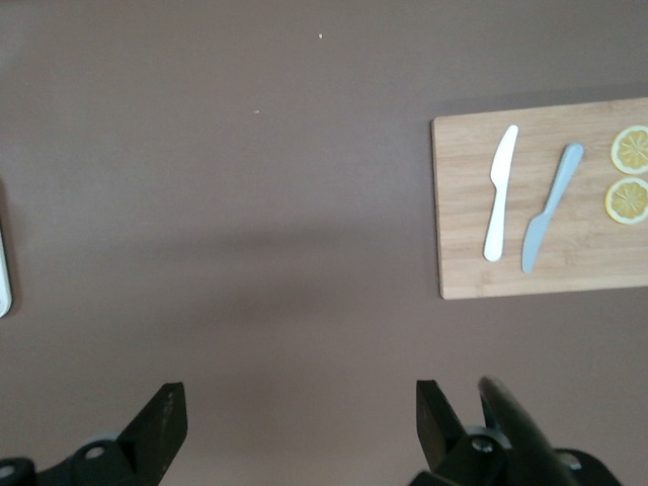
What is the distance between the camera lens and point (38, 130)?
0.537 metres

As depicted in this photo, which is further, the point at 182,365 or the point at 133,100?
the point at 182,365

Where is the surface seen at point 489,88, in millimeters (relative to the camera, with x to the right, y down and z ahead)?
(210, -201, 500)

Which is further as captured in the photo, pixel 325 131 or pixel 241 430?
pixel 241 430

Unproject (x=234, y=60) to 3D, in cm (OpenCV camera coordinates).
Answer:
(-12.1, -24.3, 51.2)

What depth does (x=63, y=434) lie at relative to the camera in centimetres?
59.1

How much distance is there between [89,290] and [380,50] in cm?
52.2

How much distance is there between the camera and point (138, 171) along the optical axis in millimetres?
537

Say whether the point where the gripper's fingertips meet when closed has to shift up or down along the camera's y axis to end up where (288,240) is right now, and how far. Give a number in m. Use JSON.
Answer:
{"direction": "up", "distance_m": 0.065}

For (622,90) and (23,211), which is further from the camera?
(23,211)

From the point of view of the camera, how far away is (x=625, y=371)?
534 millimetres

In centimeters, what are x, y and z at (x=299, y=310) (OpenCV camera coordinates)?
(-3.8, 9.2, 54.8)

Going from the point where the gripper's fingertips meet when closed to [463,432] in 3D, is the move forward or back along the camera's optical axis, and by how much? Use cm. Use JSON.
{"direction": "back", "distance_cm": 4.9}

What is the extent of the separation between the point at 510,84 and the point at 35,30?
2.070ft

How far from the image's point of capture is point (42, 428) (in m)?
0.591

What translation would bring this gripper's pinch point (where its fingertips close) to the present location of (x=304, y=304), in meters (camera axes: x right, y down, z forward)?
(-0.020, 0.023, 0.383)

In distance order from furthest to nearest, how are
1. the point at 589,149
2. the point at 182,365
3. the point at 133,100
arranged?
the point at 182,365 > the point at 133,100 > the point at 589,149

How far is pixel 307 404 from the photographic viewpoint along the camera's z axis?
564 mm

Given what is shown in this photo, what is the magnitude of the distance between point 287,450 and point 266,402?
79 mm

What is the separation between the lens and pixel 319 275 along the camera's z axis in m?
0.541

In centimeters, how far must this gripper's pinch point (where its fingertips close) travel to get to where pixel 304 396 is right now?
43.0

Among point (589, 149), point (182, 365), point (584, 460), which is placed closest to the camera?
point (584, 460)

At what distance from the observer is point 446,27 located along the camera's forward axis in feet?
1.621

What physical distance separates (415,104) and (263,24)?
0.223 meters

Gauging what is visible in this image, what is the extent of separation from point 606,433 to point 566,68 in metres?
0.501

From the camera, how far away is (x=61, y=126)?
21.06 inches

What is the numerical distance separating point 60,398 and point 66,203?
0.966 feet
